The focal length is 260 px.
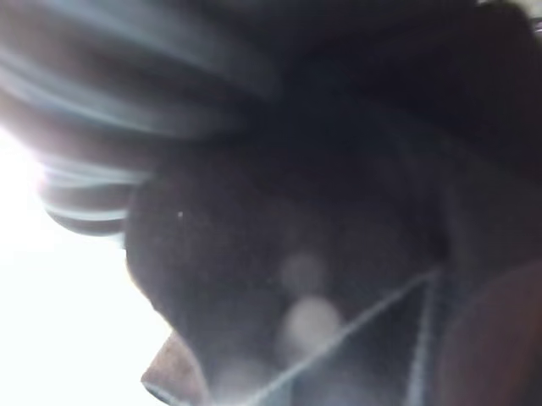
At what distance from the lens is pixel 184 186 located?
62 millimetres

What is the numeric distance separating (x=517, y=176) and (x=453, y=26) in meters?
0.039

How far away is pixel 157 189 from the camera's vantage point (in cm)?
6.3

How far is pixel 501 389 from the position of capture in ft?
0.145

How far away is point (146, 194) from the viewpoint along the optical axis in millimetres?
64

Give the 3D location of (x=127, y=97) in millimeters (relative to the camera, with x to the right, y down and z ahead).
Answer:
(-27, -23, 51)

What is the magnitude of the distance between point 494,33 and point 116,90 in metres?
0.097

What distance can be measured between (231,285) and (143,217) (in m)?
0.028

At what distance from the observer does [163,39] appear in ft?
0.144

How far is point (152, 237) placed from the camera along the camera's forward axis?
0.204ft

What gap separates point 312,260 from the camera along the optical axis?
0.179 feet

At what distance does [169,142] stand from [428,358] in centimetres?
7.1

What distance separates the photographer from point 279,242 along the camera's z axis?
56mm

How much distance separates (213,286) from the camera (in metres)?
0.057

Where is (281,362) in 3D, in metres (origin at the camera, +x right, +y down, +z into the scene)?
(0.003, 0.030, 0.052)

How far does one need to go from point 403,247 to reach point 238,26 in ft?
0.175

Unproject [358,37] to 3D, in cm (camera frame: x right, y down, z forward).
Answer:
(1.9, -3.7, 5.3)

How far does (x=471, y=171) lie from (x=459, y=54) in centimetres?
3.0
